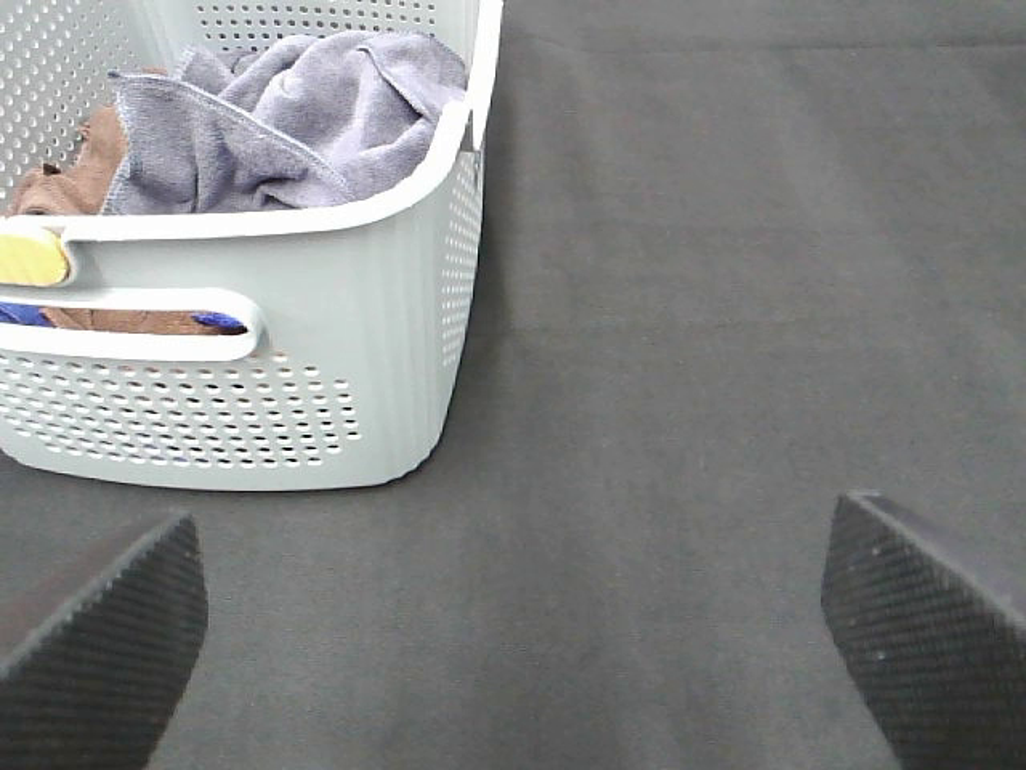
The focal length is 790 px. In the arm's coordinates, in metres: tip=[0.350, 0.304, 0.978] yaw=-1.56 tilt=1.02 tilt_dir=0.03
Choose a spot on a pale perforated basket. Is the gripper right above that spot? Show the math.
Pale perforated basket: at (321, 369)
Going straight down, the gripper lands: below the picture
Error right in the picture ≈ -0.075 m
Error up in the picture ≈ 0.140 m
Picture right, in the arm's axes = (cos(yaw), sin(yaw)) = (cos(-1.56), sin(-1.56)) = (0.011, -1.000)
Picture up, in the arm's axes = (-sin(yaw), cos(yaw)) = (1.000, 0.011)
Move = error right × picture right + error up × picture up = -0.075 × (0.011, -1.000) + 0.140 × (1.000, 0.011) = (0.139, 0.077) m
New position = tip + move = (0.350, 0.304) + (0.139, 0.077) = (0.489, 0.381) m
Distance to move = √(0.139² + 0.077²) = 0.159 m
Lined up (within 0.02 m)? 0.159 ≥ 0.02, so no
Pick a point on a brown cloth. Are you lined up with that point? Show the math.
Brown cloth: at (71, 191)
Going straight down, the gripper lands: below the picture
Error right in the picture ≈ -0.247 m
Error up in the picture ≈ 0.296 m
Picture right, in the arm's axes = (cos(yaw), sin(yaw)) = (cos(-1.56), sin(-1.56)) = (0.011, -1.000)
Picture up, in the arm's axes = (-sin(yaw), cos(yaw)) = (1.000, 0.011)
Move = error right × picture right + error up × picture up = -0.247 × (0.011, -1.000) + 0.296 × (1.000, 0.011) = (0.293, 0.250) m
New position = tip + move = (0.350, 0.304) + (0.293, 0.250) = (0.643, 0.554) m
Distance to move = √(0.293² + 0.250²) = 0.385 m
Lined up (within 0.02 m)? 0.385 ≥ 0.02, so no
